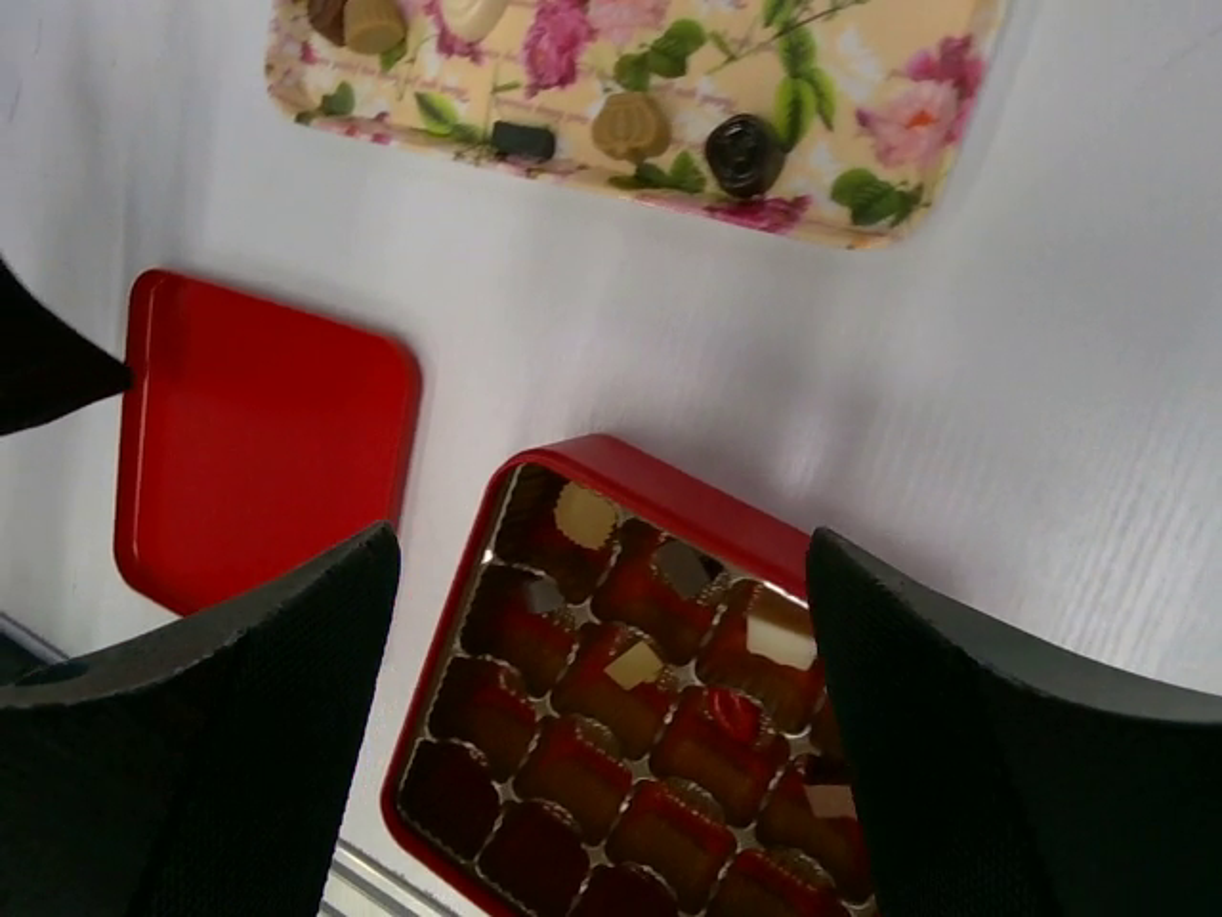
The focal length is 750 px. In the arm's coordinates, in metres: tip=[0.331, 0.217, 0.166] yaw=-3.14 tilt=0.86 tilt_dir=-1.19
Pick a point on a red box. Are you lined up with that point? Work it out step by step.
Red box: pixel (642, 470)
Where the gripper would land if lowered straight down: (762, 473)
Offset right in the picture ≈ -0.039 m
Offset up in the picture ≈ 0.001 m
Picture right, in the arm's axes = (cos(yaw), sin(yaw)) = (cos(-3.14), sin(-3.14)) = (-1.000, -0.002)
Picture up, in the arm's axes = (-sin(yaw), cos(yaw)) = (0.002, -1.000)
Move = offset right × picture right + offset up × picture up = -0.039 × (-1.000, -0.002) + 0.001 × (0.002, -1.000) = (0.039, -0.001) m
Target = tip + move = (0.331, 0.217) + (0.039, -0.001) = (0.370, 0.216) m
Distance to move = √(0.039² + (-0.001)²) = 0.039 m
Lined up (within 0.02 m)? 0.039 ≥ 0.02, so no
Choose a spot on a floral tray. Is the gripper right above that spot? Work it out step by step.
Floral tray: pixel (898, 117)
Where the gripper would land if lowered straight down: (762, 473)
Offset right in the picture ≈ 0.045 m
Offset up in the picture ≈ 0.124 m
Picture right, in the arm's axes = (cos(yaw), sin(yaw)) = (cos(-3.14), sin(-3.14)) = (-1.000, -0.002)
Picture up, in the arm's axes = (-sin(yaw), cos(yaw)) = (0.002, -1.000)
Move = offset right × picture right + offset up × picture up = 0.045 × (-1.000, -0.002) + 0.124 × (0.002, -1.000) = (-0.045, -0.124) m
Target = tip + move = (0.331, 0.217) + (-0.045, -0.124) = (0.286, 0.093) m
Distance to move = √((-0.045)² + (-0.124)²) = 0.132 m
Lined up (within 0.02 m)? 0.132 ≥ 0.02, so no
